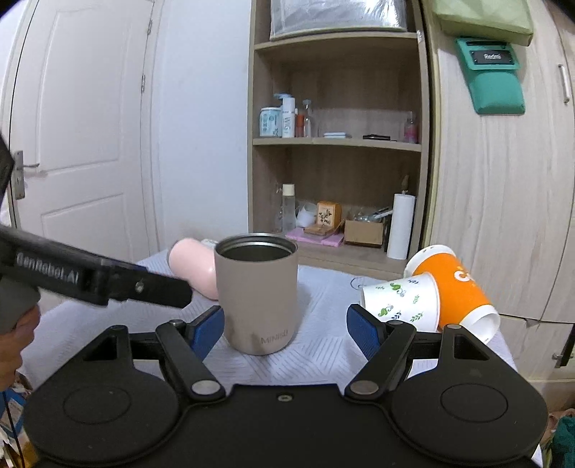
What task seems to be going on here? Picking up or gathering cups
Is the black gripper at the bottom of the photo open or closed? The gripper is open.
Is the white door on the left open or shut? Shut
Work out how far the taupe steel cup at <257, 295> is from the camera's viewpoint. 22.1 cm
What's the range from the camera to the point at <342, 109>? 83.7 cm
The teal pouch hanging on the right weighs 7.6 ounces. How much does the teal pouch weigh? 7.6 ounces
In this image, which is closer: the point at <485, 145> or the orange paper cup at <456, 293>? the orange paper cup at <456, 293>
